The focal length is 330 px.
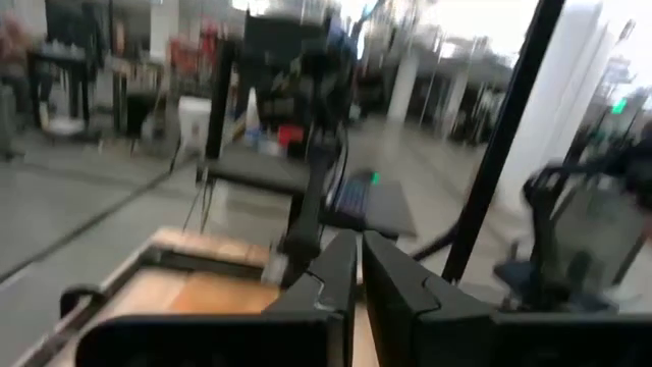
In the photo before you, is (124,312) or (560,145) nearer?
(124,312)

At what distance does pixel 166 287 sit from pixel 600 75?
3.85 meters

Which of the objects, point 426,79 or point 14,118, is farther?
point 426,79

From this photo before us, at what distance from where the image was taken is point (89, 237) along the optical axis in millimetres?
2219

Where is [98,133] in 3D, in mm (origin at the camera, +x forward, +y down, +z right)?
(3811, -627, -2688)

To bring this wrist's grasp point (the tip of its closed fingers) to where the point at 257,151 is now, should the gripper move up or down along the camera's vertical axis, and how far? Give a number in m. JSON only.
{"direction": "up", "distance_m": 0.159}

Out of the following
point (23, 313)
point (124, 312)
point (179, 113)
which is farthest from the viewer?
point (179, 113)

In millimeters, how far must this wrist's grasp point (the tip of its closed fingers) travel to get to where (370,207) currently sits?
1084

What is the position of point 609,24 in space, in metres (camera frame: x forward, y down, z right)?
(2.876, -1.423, 2.471)

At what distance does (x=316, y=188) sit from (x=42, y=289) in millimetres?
1833

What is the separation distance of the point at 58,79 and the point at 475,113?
521.0cm

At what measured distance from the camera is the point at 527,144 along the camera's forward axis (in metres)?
3.53

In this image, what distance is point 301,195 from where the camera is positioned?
1.07m

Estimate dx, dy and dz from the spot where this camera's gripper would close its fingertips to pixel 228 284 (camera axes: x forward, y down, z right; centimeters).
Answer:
(60.8, 19.5, -22.8)

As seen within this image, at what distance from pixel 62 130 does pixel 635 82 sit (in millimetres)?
5780

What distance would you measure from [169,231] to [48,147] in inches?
143.94

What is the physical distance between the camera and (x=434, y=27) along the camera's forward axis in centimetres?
432.5

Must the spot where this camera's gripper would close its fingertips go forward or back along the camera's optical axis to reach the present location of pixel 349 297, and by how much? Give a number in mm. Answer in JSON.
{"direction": "back", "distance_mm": 45}

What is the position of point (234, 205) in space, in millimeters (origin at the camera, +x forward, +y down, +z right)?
(3082, 173, -878)

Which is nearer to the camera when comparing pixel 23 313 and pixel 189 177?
pixel 23 313

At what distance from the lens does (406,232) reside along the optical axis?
3.507 ft

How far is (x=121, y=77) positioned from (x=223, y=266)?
12.860 ft

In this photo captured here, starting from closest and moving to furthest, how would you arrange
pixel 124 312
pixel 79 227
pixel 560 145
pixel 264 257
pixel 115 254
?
pixel 124 312 → pixel 264 257 → pixel 115 254 → pixel 79 227 → pixel 560 145

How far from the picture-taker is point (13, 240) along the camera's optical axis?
6.720ft

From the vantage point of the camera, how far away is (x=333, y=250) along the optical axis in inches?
3.48

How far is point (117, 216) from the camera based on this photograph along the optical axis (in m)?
2.51

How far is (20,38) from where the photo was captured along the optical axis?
10.844 ft
